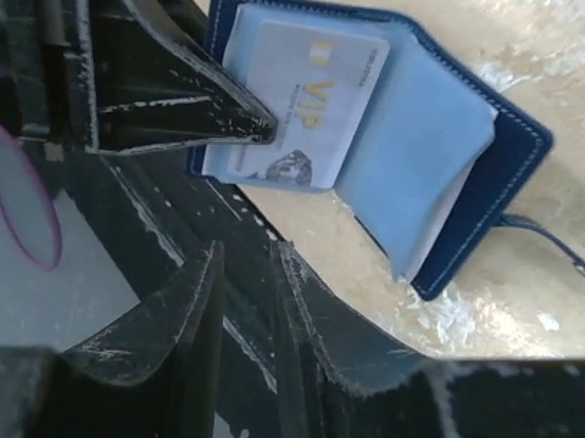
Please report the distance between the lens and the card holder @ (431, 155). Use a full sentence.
Seen from the camera, the card holder @ (431, 155) lies at a depth of 225 mm.

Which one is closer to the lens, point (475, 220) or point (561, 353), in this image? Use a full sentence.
Of point (475, 220) and point (561, 353), nearest the camera position is point (475, 220).

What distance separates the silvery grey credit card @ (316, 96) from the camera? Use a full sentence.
The camera's distance to the silvery grey credit card @ (316, 96) comes out to 242 mm.

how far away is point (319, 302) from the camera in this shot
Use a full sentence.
The depth of point (319, 302) is 100 mm.

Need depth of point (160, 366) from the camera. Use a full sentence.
From the look of it, point (160, 366) is 66 mm from the camera.

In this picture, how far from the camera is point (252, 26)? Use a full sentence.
Point (252, 26) is at a depth of 217 mm.

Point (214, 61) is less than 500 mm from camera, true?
yes

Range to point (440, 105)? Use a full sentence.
The estimated depth of point (440, 105) from the camera is 218 mm.

